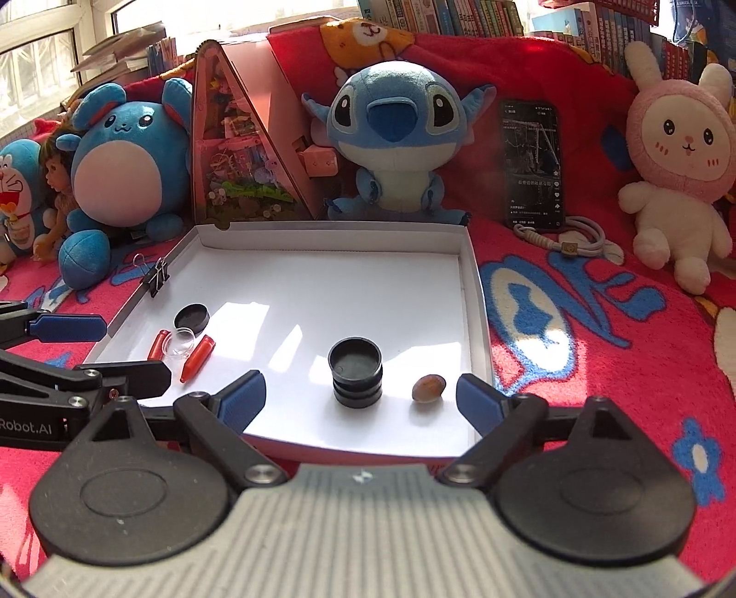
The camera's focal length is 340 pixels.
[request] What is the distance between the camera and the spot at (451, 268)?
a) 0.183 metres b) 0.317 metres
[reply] b
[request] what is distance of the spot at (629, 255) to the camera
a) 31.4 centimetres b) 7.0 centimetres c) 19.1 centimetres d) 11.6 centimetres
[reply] a
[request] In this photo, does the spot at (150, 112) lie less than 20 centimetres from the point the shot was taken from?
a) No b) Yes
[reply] a
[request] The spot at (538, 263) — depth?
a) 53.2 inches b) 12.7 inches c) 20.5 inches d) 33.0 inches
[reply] b
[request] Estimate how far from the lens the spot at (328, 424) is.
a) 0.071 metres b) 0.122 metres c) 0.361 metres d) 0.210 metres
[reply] d
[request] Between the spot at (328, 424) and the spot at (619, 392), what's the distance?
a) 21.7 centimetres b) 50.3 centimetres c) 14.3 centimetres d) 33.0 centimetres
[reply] a
